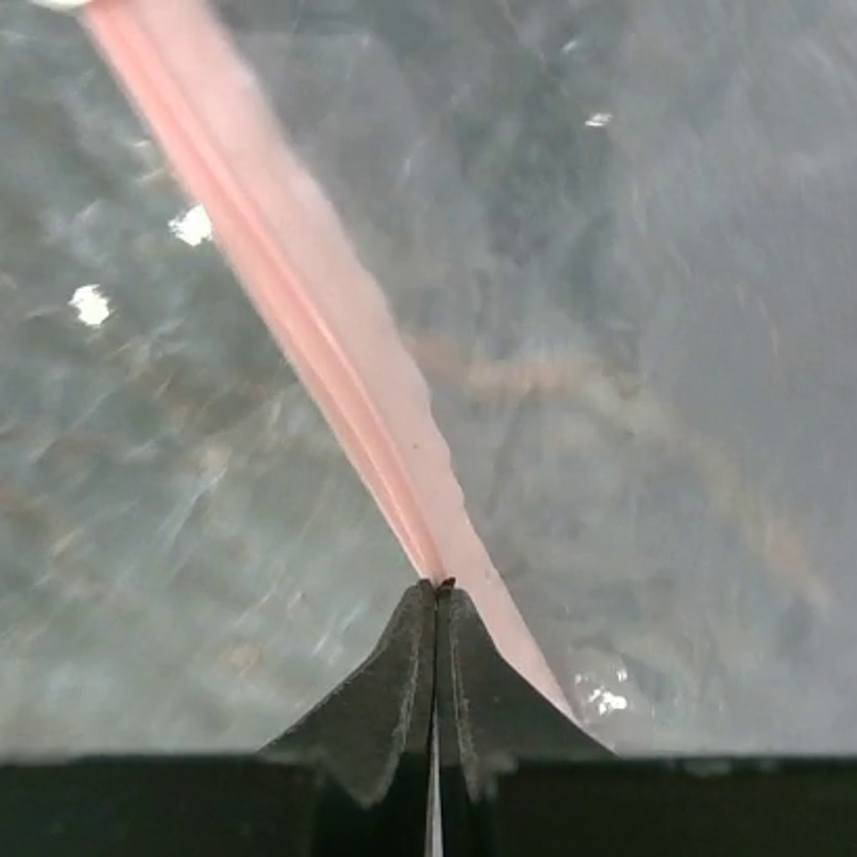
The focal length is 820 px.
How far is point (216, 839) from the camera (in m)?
0.03
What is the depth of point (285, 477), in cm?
17.5
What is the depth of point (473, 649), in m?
0.12
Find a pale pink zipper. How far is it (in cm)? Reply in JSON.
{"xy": [180, 67], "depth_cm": 13.5}
